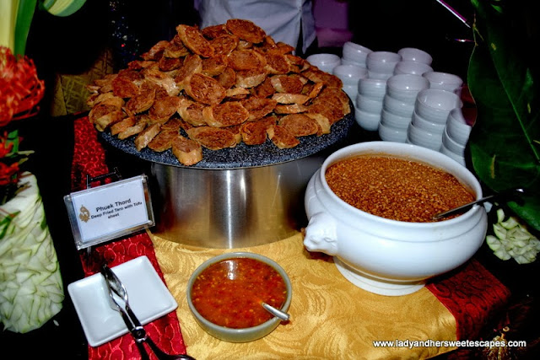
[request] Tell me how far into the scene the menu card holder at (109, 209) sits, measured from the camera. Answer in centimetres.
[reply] 98 centimetres, roughly.
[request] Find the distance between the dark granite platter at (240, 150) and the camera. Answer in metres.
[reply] Estimated at 1.04 metres.
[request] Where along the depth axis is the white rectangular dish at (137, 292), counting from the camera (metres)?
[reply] Roughly 0.94 metres.
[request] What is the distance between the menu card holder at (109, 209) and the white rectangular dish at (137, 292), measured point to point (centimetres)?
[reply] Close to 15 centimetres.
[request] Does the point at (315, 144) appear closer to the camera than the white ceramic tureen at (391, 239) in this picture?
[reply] No.
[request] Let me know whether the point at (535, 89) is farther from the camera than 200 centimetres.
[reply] No.
